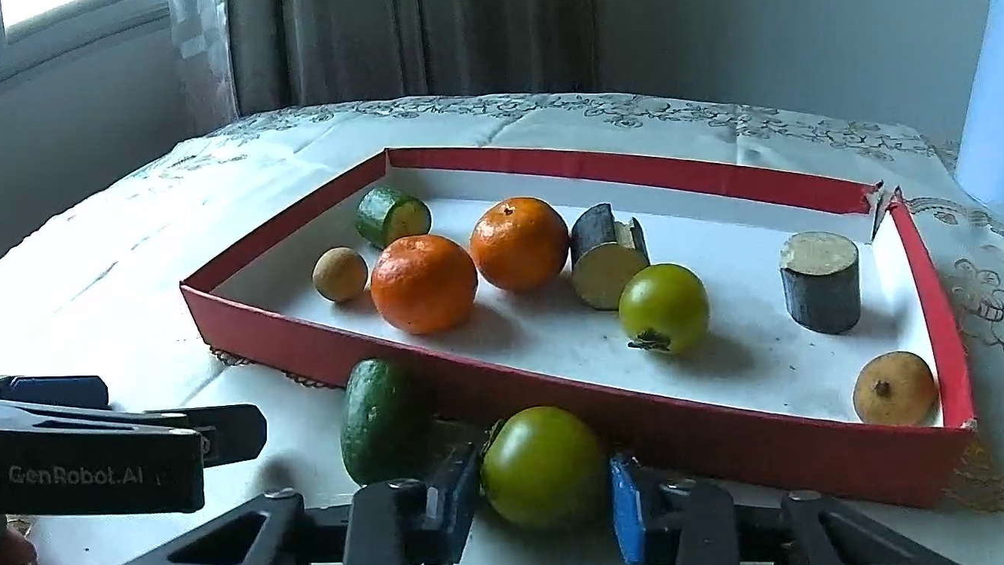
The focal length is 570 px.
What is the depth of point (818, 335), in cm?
21.7
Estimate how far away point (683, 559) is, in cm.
7.1
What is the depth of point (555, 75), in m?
1.25
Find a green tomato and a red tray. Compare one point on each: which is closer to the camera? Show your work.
Green tomato: at (662, 296), depth: about 19.6 cm
Red tray: at (568, 397), depth: about 15.7 cm
Compare the depths: 15.7 < 19.6
Answer: red tray
